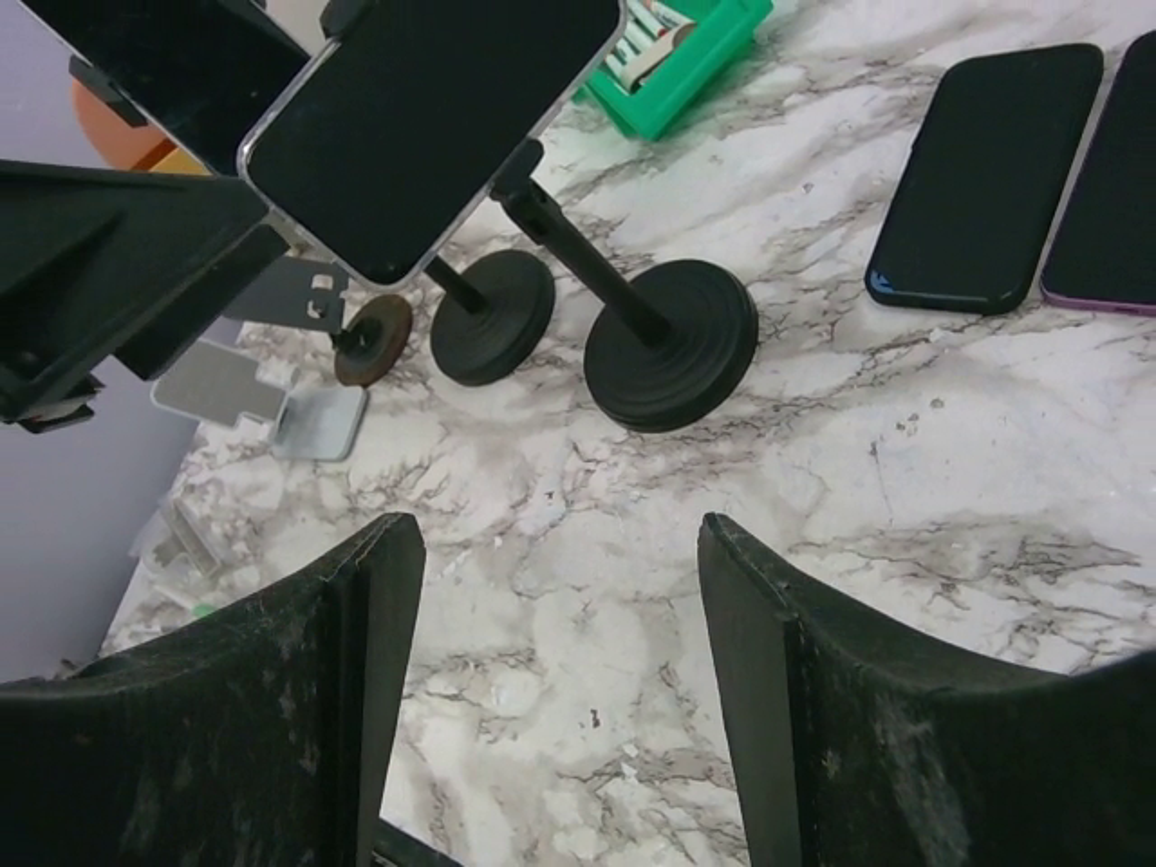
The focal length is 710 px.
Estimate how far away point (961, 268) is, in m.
0.34
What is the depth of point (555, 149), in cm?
59.0
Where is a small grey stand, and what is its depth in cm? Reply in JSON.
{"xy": [210, 387], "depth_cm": 56.2}
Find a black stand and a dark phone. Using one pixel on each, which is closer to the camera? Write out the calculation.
Black stand: at (672, 344), depth: about 41.5 cm
Dark phone: at (997, 143), depth: about 35.4 cm
Compare the depths: 35.4 < 41.5
Closer to the camera: dark phone
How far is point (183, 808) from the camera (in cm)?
6.3
